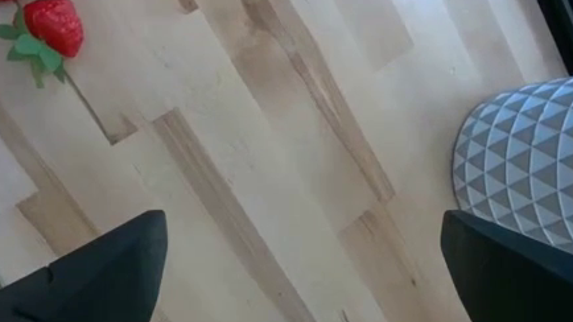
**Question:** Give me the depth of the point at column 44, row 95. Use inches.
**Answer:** Approximately 8.9 in.

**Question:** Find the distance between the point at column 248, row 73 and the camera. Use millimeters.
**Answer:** Approximately 272 mm.

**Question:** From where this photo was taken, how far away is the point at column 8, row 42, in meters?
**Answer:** Approximately 0.220 m.

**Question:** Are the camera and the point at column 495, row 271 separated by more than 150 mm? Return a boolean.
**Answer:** False

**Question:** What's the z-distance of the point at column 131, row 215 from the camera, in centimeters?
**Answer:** Approximately 24.4 cm.

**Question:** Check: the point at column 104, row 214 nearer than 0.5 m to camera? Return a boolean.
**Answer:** True

